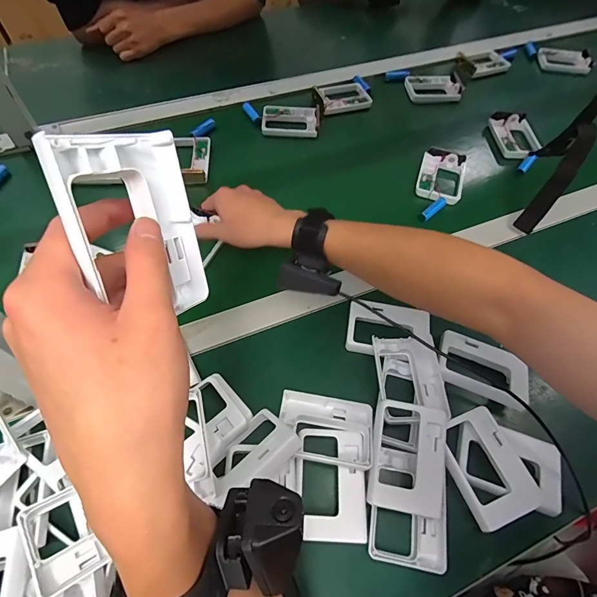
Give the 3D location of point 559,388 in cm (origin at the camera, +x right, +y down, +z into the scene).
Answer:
(19.6, 6.8, 27.7)

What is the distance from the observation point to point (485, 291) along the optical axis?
308 millimetres

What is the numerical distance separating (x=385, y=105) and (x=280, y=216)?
0.455m

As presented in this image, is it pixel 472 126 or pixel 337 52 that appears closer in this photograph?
pixel 472 126

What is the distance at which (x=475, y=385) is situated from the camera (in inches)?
15.27

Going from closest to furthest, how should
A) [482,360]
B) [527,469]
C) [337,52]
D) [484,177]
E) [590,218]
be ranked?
1. [527,469]
2. [482,360]
3. [590,218]
4. [484,177]
5. [337,52]

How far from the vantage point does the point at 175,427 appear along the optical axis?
0.488 feet

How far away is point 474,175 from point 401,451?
50.1 centimetres

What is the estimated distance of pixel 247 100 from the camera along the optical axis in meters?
0.679

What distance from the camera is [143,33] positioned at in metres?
0.731

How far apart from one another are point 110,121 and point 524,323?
681 mm

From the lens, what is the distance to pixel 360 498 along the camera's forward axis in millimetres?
337

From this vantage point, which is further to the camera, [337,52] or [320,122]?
[337,52]

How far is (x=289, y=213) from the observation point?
1.303ft

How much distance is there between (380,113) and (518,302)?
0.542 metres

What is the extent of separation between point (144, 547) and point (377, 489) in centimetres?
24.4

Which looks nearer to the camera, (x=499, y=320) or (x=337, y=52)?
(x=499, y=320)

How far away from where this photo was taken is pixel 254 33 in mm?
897

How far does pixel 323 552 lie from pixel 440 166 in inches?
22.49

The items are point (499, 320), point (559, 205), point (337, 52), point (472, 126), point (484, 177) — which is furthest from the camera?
point (337, 52)

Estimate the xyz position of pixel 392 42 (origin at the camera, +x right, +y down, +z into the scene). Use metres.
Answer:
(0.254, -0.688, 0.989)

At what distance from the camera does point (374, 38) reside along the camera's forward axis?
3.244 ft

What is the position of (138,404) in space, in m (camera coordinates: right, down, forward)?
(-0.061, 0.040, 0.140)
